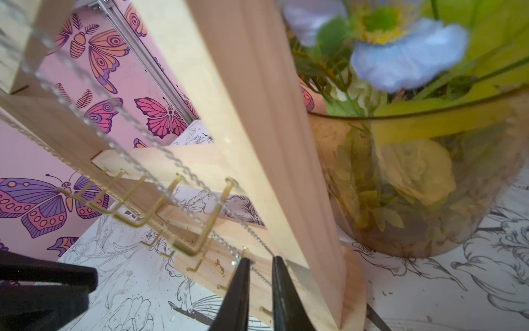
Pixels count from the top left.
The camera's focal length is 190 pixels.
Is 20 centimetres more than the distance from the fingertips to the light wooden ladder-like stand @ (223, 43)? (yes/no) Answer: yes
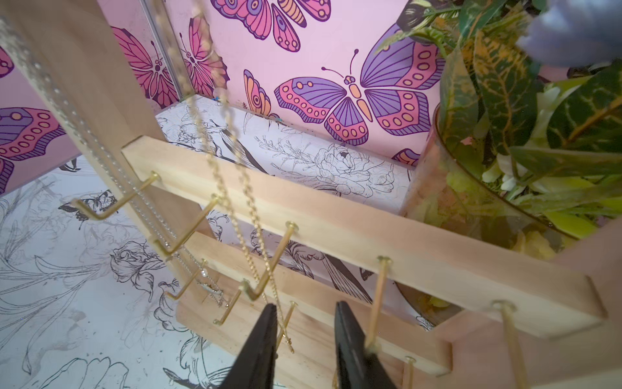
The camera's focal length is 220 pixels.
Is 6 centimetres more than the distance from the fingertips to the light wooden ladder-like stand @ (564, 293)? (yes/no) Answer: no
